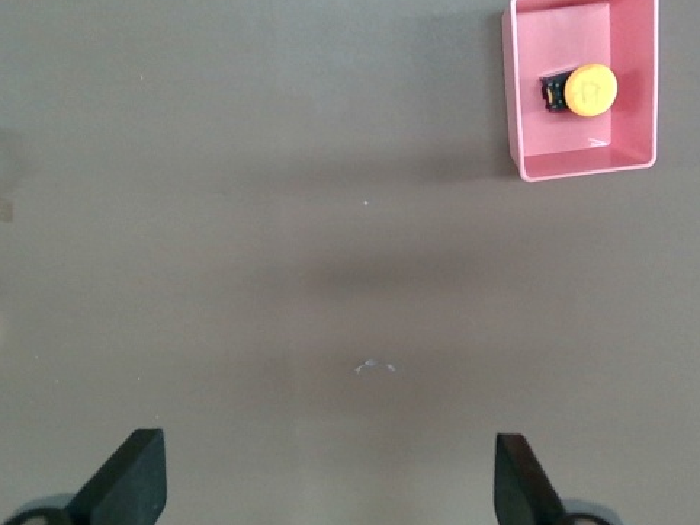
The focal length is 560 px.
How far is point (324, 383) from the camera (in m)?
0.58
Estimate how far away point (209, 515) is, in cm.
63.6
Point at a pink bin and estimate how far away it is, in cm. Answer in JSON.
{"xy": [564, 28], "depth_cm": 48.2}
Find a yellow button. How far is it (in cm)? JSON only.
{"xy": [593, 83], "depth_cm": 42.0}
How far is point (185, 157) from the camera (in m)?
0.52
